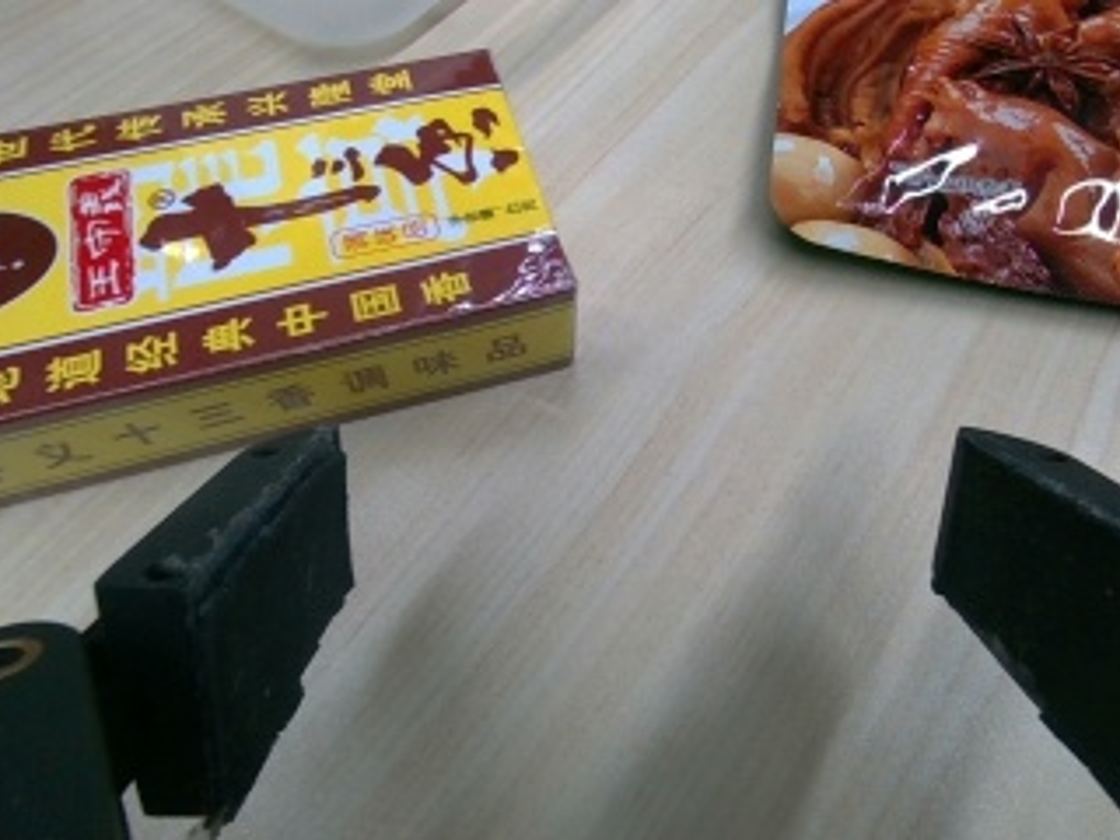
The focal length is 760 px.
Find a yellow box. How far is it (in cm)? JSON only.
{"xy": [152, 285], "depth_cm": 11.6}
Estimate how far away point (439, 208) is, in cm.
12.4
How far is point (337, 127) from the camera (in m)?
0.130
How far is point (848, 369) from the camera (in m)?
0.142
